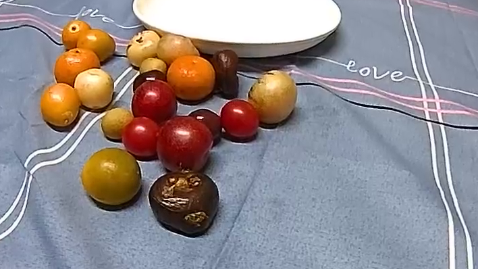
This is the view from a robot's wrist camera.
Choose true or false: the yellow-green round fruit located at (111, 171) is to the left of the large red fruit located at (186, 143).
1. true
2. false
1

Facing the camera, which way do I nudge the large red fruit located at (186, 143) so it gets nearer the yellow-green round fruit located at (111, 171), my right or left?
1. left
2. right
2

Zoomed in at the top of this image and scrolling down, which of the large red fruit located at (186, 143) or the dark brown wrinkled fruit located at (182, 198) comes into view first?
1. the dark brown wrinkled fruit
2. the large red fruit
2

